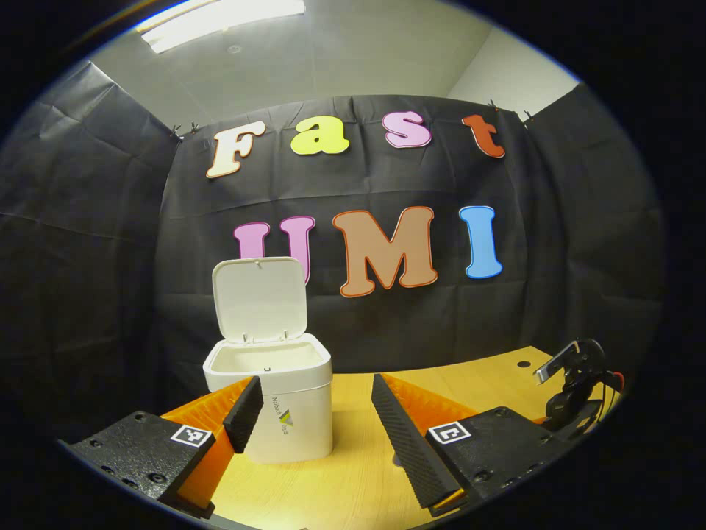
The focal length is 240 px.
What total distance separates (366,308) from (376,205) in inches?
14.89

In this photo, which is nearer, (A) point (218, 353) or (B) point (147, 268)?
(A) point (218, 353)

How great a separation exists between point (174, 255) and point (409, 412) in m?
1.02

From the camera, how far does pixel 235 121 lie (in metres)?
0.80

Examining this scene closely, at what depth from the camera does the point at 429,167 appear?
28.58 inches

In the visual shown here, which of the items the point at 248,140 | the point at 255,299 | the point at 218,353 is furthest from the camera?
the point at 248,140

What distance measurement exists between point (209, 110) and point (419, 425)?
2.30m

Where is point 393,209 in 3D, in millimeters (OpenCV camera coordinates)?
(136, -203, 730)

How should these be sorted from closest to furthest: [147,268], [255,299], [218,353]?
[218,353]
[255,299]
[147,268]

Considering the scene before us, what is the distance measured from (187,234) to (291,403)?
84.8 cm

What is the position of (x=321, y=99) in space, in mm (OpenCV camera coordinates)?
(-103, -842, 782)

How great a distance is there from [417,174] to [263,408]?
0.83 m

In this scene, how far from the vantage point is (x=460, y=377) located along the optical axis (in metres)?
0.62

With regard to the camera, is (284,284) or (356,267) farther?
(356,267)

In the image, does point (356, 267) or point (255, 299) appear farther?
point (356, 267)

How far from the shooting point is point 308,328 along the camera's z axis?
2.480 feet

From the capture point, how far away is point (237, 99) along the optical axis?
4.151 feet

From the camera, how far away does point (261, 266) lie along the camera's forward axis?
0.43 metres

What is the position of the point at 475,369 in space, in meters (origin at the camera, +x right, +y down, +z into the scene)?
(0.443, 0.401, 0.656)

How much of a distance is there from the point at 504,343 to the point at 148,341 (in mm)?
1435

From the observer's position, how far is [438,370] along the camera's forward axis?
0.70 meters

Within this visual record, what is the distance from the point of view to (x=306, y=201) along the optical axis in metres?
0.74

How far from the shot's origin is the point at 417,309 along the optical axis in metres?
0.75
